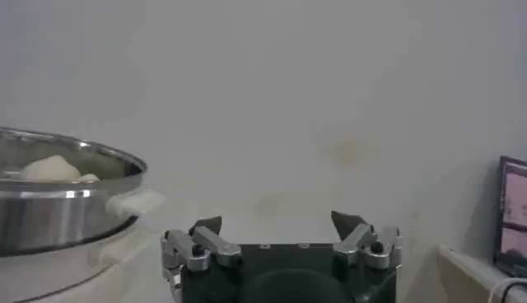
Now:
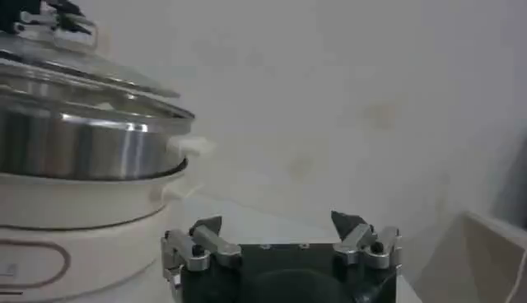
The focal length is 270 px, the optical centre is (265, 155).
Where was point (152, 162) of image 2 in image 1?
[93, 226]
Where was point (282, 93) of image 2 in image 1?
[249, 135]
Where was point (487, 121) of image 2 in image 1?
[449, 159]
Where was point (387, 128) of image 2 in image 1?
[354, 168]
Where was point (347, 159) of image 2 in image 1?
[317, 198]
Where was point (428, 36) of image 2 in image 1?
[387, 80]
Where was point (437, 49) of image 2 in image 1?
[396, 92]
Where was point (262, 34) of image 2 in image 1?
[229, 80]
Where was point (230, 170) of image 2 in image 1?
[200, 212]
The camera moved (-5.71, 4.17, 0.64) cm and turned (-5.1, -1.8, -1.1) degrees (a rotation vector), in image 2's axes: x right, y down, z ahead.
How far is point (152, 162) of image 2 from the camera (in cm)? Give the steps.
Match in image 1: (93, 226)
Lens distortion: small
With the camera's turn undone = (93, 226) rotated by (5.1, 1.8, 1.1) degrees = (107, 197)
Disparity in x = 107 - 152 = -45 px
Pixels from centre = 107 - 265 = -158 px
Depth = (focal length × move right - pixels from centre × move ahead) / disparity = (270 × (-5.71) - (-158) × 0.64) / (-45) = (-1541.7 - (-101.12)) / (-45) = -1440.58 / (-45) = 32.0 cm
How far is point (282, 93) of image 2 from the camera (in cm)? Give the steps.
Match in image 1: (249, 135)
Lens distortion: small
With the camera's turn undone = (249, 135) rotated by (5.1, 1.8, 1.1) degrees = (258, 110)
Disparity in x = 258 - 282 = -24 px
Pixels from centre = 258 - 265 = -7 px
Depth = (focal length × move right - pixels from centre × move ahead) / disparity = (270 × (-5.71) - (-7) × 0.64) / (-24) = (-1541.7 - (-4.48)) / (-24) = -1537.22 / (-24) = 64.1 cm
